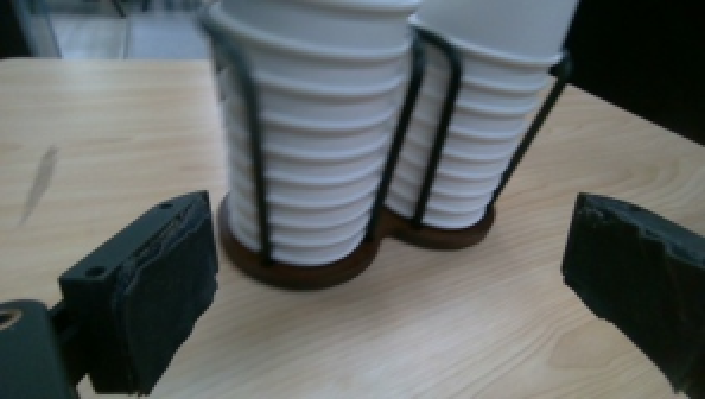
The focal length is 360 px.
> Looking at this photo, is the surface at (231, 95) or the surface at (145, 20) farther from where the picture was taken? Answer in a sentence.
Depth comparison of the surface at (231, 95) and the surface at (145, 20): the farther is the surface at (145, 20).
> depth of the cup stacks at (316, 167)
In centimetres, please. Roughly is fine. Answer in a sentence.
The estimated depth of the cup stacks at (316, 167) from the camera is 17 cm.
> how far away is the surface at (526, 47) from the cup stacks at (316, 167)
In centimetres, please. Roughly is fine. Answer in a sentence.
distance from the cup stacks at (316, 167) to the surface at (526, 47) is roughly 12 cm
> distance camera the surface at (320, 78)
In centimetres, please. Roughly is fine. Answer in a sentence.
In camera coordinates, the surface at (320, 78) has a depth of 14 cm.
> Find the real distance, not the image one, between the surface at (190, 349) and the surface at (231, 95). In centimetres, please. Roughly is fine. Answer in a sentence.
Between the surface at (190, 349) and the surface at (231, 95), the distance is 12 cm.
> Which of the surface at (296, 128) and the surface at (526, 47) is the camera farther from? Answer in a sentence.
Given the surface at (296, 128) and the surface at (526, 47), the farther one from the lens is the surface at (526, 47).
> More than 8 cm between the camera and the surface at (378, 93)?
Yep
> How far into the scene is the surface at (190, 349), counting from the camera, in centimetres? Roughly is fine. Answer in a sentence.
From the look of it, the surface at (190, 349) is 17 cm from the camera.
